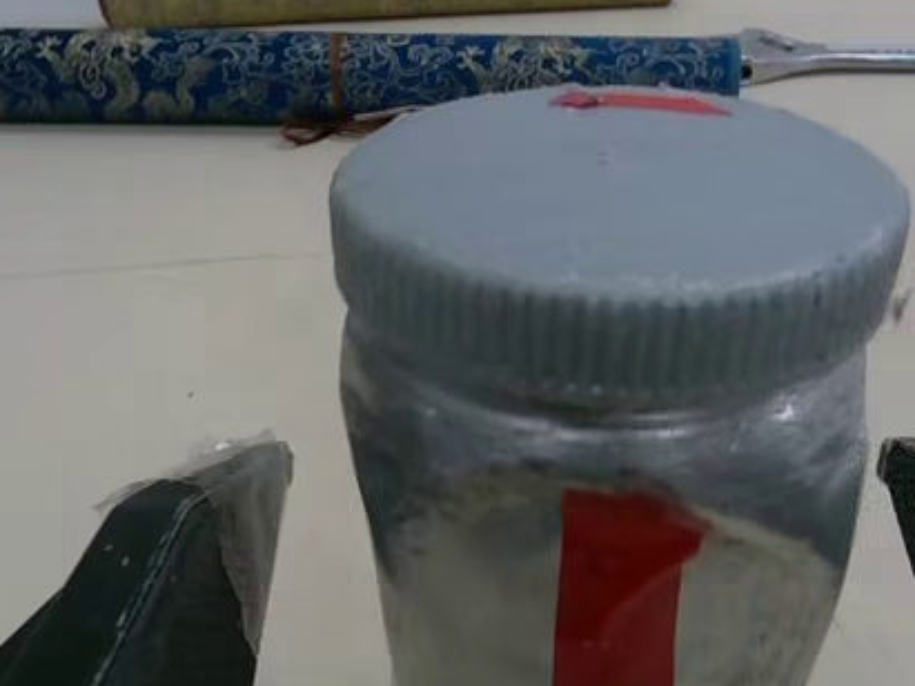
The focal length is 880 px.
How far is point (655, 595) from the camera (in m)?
0.07
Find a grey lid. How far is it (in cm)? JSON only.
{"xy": [530, 243], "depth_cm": 5.9}
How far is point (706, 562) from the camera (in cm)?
6.8
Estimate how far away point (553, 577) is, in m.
0.07
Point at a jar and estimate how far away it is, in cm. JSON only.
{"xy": [615, 292], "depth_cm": 5.5}
